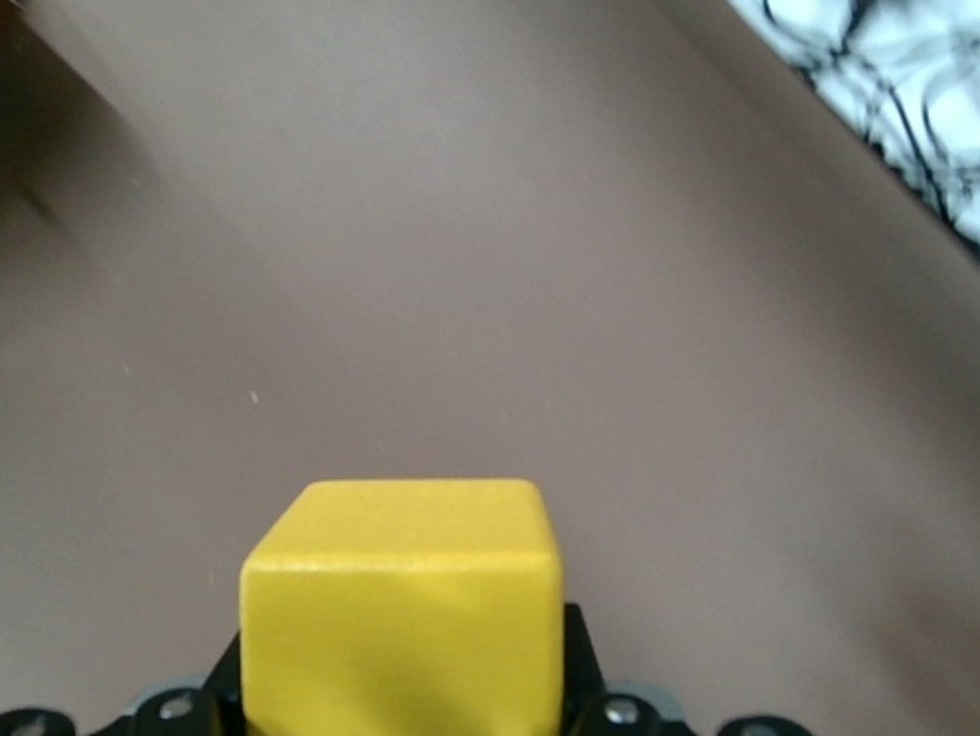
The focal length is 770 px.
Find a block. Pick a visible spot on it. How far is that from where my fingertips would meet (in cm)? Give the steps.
Where the fingertips would meet: at (424, 644), depth ≈ 16.4 cm
Block: at (401, 600), depth ≈ 11.7 cm
Forward = object depth − fingertip depth = 11.7 − 16.4 = -4.7 cm
Right of the fingertips ≈ 0.0 cm
Down from the fingertips ≈ -2.4 cm
Straight-line distance = √(forward² + right² + down²) = √((-4.7)² + 0.0² + (-2.4)²) = 5.3 cm
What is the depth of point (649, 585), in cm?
57.9
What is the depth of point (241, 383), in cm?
58.7
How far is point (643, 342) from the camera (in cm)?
57.2
